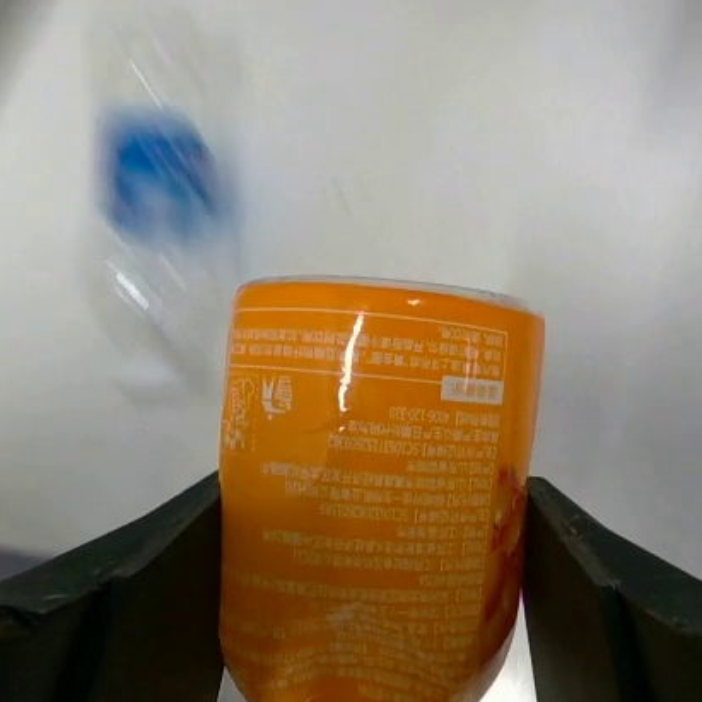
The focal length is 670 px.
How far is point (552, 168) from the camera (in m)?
0.343
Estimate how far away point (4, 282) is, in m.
0.409
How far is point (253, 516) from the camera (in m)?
0.116
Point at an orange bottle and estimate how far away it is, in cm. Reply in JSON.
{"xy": [380, 414], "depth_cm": 11.0}
